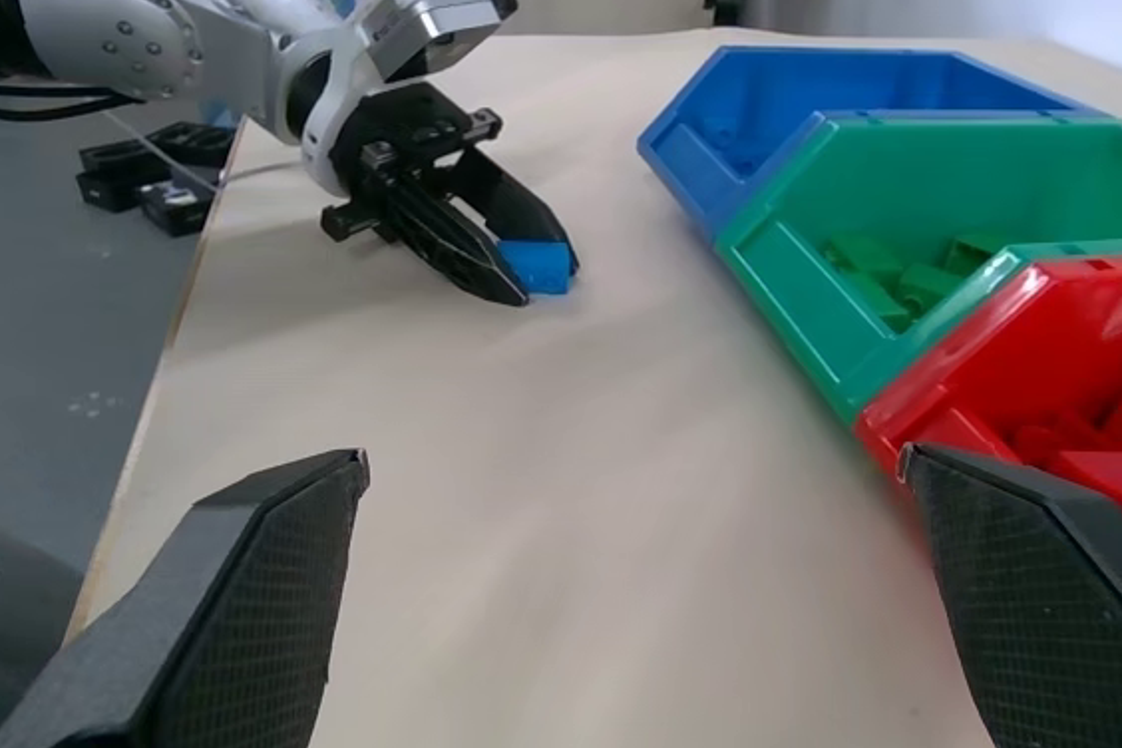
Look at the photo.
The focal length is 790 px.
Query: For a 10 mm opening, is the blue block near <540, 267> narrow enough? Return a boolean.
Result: false
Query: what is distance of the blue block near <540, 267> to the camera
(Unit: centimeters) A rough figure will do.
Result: Along the camera's viewing axis, the blue block near <540, 267> is 33 cm out.
